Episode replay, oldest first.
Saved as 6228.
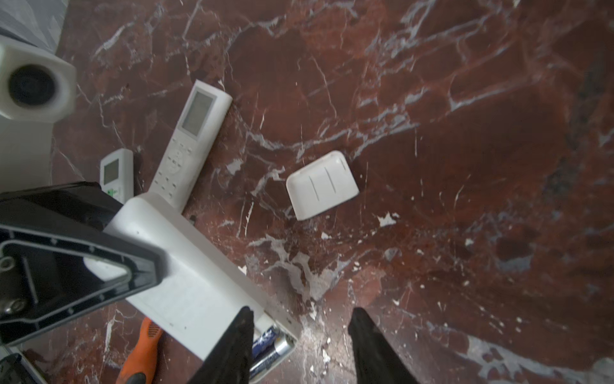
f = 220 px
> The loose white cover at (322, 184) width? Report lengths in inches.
2.2
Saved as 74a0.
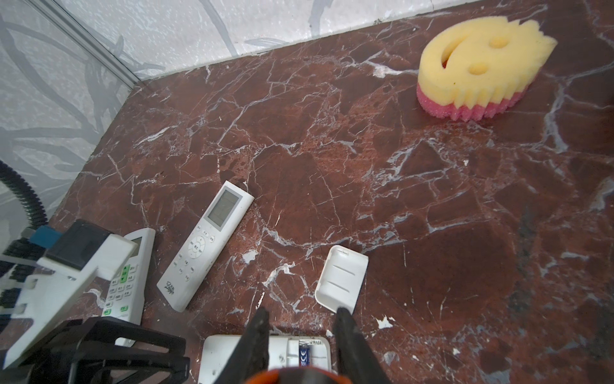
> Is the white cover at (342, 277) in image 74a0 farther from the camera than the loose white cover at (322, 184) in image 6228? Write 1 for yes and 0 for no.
1
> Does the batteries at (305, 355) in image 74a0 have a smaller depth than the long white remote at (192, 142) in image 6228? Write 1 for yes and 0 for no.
1
